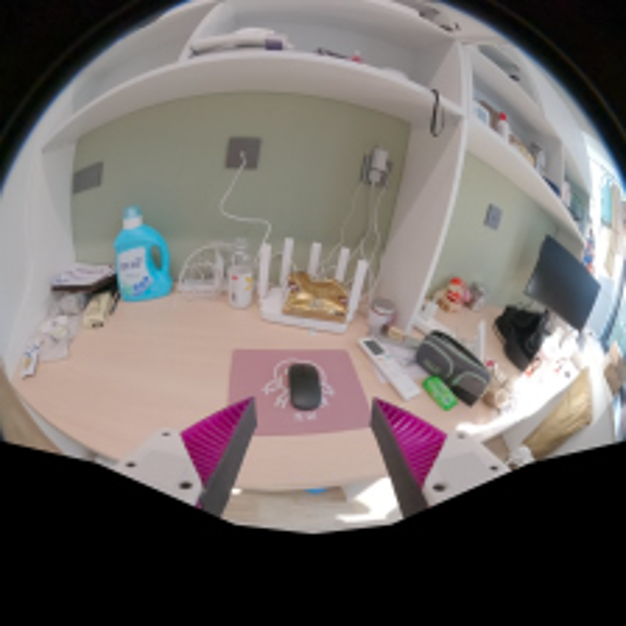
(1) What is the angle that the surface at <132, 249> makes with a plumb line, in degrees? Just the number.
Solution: 2
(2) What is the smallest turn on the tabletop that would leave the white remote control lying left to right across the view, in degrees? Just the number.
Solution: 65
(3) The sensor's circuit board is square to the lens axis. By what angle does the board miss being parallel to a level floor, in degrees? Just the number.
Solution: 57
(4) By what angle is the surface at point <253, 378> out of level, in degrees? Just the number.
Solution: 2
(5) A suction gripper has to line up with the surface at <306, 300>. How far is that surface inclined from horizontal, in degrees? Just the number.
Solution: 48
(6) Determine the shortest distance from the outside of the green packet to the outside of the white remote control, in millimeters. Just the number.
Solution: 28
